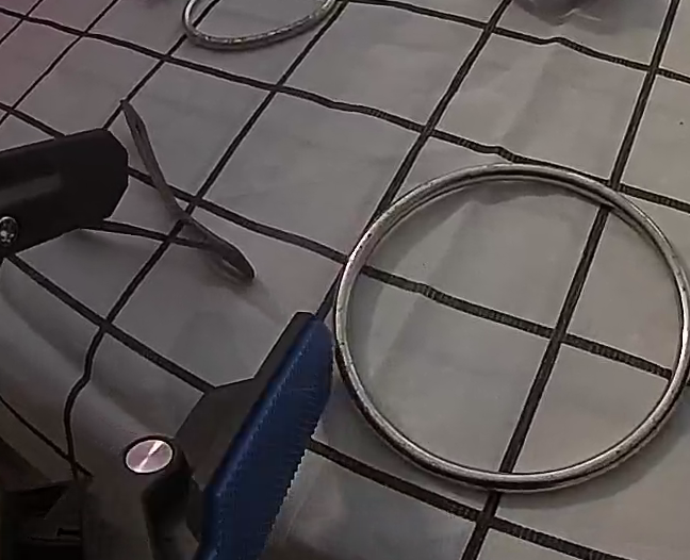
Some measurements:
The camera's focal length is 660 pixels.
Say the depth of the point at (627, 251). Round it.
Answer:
13 cm
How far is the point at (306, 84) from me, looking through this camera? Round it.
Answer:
17 cm
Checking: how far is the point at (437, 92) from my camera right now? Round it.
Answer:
16 cm
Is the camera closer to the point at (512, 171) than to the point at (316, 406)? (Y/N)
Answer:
N
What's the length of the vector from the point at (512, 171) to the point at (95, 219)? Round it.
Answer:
9 cm
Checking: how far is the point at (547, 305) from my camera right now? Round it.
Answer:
13 cm
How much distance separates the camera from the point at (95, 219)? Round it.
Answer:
13 cm
